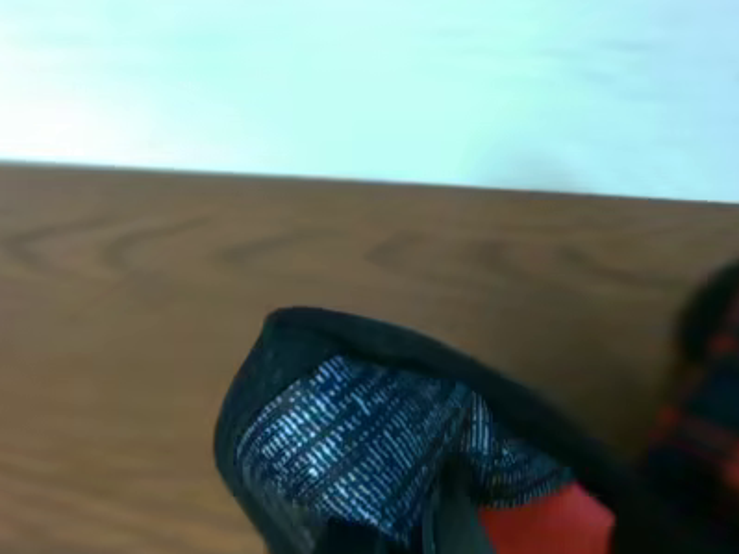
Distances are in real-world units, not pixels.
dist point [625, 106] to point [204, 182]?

around 0.388 m

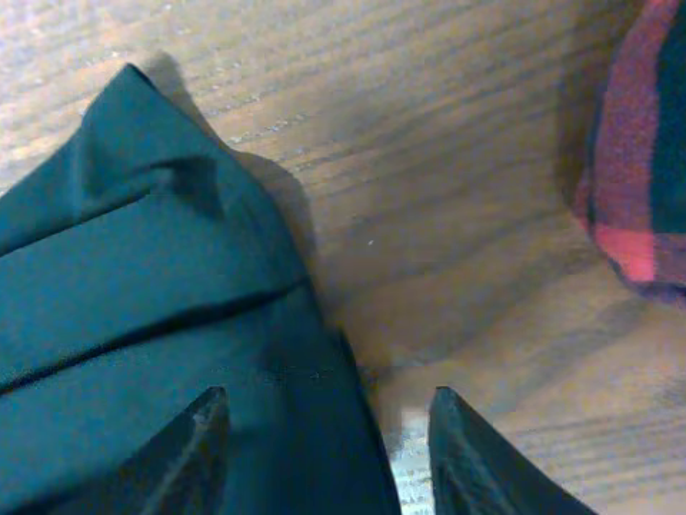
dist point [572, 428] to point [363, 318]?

around 0.064 m

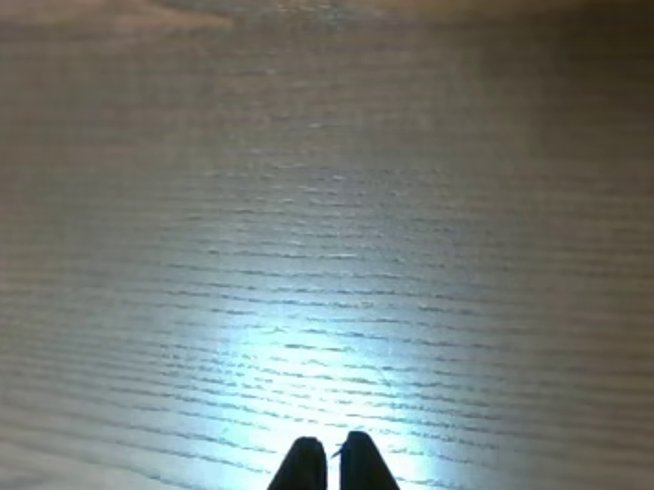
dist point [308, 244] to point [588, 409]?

around 0.109 m

